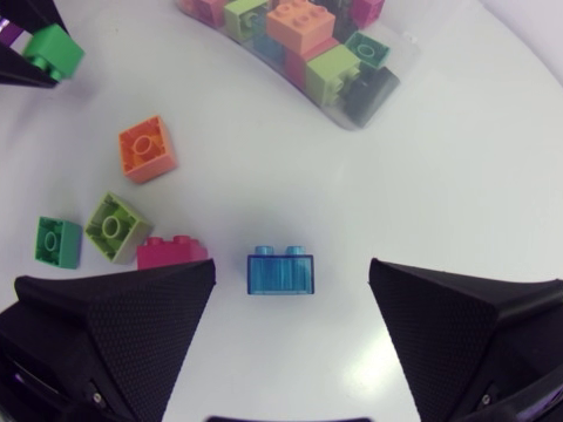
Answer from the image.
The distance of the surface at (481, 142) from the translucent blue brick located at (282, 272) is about 201 millimetres.
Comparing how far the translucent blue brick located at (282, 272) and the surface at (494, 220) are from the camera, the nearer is the translucent blue brick located at (282, 272).
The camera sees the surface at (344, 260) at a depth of 156 millimetres.
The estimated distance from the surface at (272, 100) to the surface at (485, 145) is 185 millimetres.
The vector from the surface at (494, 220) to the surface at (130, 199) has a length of 272 millimetres.
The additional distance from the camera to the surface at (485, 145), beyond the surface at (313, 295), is 27 millimetres.
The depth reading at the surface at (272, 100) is 179 millimetres.
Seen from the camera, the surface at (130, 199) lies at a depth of 160 millimetres.
